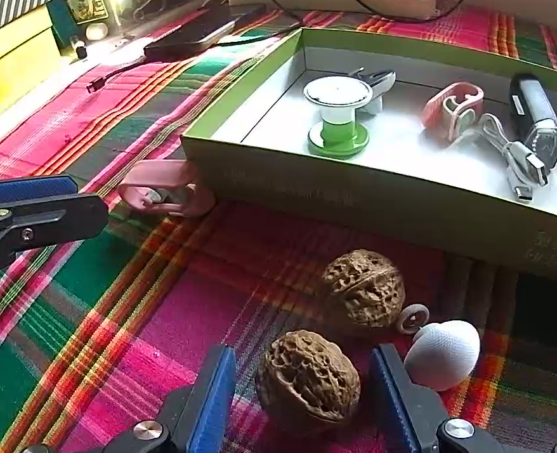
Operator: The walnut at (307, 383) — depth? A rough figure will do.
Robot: The walnut at (307, 383) lies at roughly 10 cm from the camera.
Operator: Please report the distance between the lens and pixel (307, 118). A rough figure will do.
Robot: Pixel (307, 118) sits 23 cm from the camera.
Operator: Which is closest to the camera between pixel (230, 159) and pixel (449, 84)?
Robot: Comparing pixel (230, 159) with pixel (449, 84), the nearer to the camera is pixel (230, 159).
